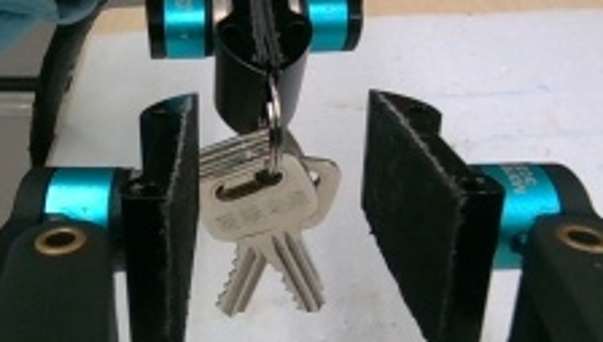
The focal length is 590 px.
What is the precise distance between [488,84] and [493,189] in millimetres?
449

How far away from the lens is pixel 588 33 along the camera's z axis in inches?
22.28

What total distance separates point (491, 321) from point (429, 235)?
0.276m

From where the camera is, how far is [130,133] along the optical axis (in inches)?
17.38

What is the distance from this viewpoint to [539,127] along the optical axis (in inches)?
18.25

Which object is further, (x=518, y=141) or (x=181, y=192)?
(x=518, y=141)

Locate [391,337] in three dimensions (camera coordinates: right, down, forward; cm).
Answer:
(4.6, 8.8, 32.9)

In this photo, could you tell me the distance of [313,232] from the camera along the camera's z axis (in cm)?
37.7

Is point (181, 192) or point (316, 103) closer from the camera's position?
point (181, 192)

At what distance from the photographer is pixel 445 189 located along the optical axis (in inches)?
3.15

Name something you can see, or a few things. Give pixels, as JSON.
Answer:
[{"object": "key ring", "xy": [273, 114]}]

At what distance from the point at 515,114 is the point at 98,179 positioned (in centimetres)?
43.7

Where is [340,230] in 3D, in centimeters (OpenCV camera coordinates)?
(2.3, 3.7, 38.1)

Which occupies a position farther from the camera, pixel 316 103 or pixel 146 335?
pixel 316 103

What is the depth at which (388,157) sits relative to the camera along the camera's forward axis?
0.326ft

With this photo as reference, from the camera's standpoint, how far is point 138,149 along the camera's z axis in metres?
0.428

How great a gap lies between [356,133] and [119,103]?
19.3 centimetres

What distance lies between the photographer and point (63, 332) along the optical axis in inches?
2.19
